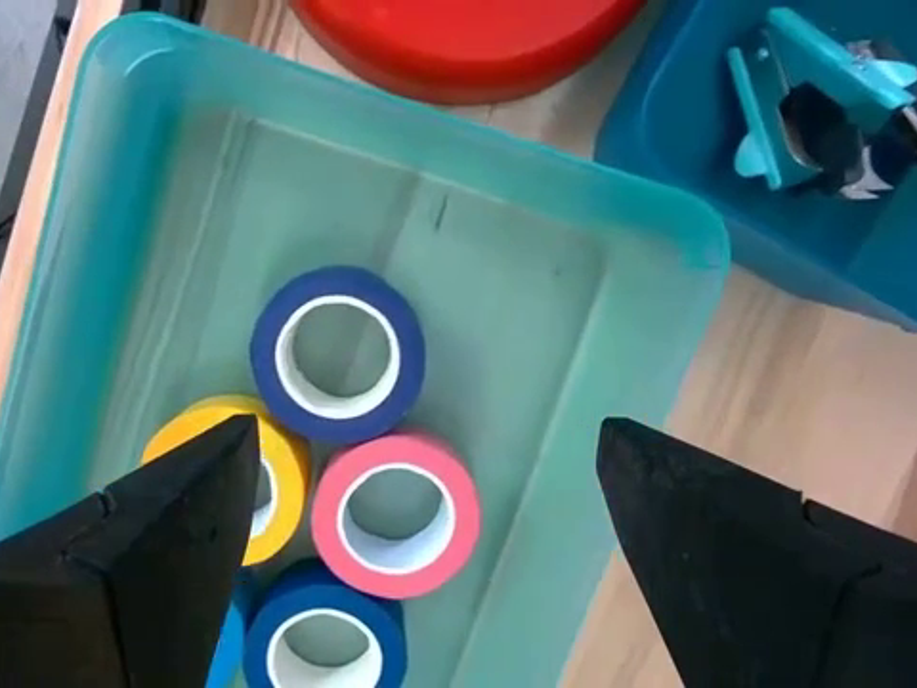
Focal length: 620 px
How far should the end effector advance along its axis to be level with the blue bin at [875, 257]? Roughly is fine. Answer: roughly 5 in
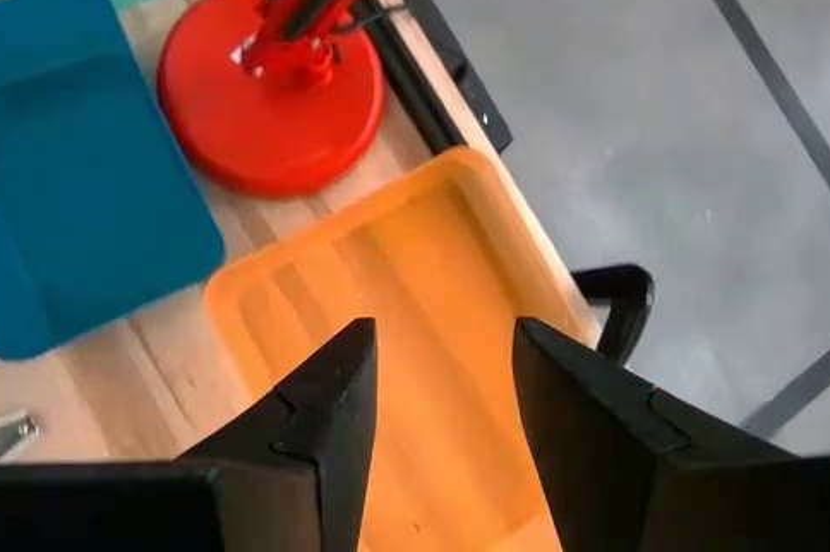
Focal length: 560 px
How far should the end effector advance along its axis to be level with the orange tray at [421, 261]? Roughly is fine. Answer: roughly 10 in
